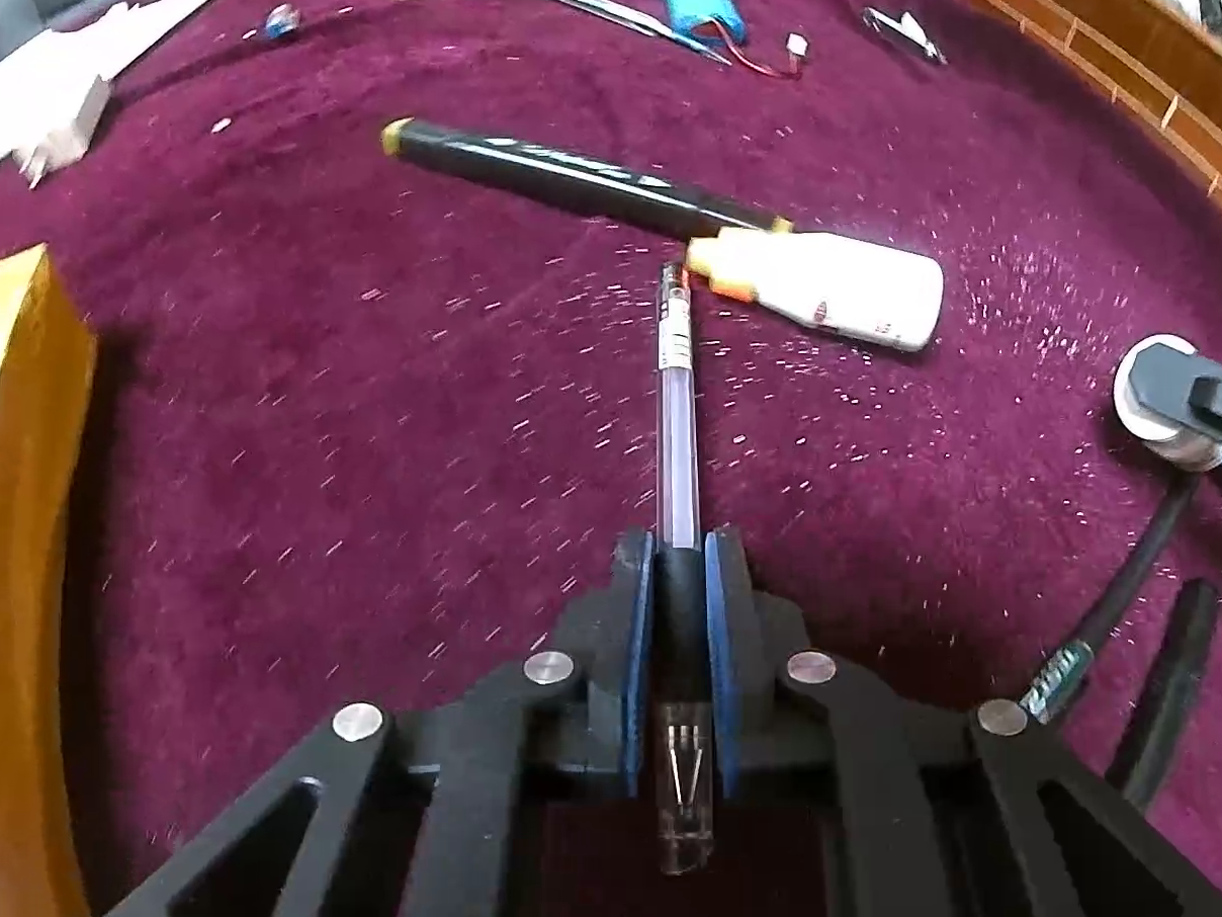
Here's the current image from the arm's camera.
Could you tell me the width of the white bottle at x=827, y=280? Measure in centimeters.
2.6 cm.
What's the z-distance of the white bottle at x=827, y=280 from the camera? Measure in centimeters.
16.5 cm.
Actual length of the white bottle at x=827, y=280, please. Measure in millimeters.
73 mm.
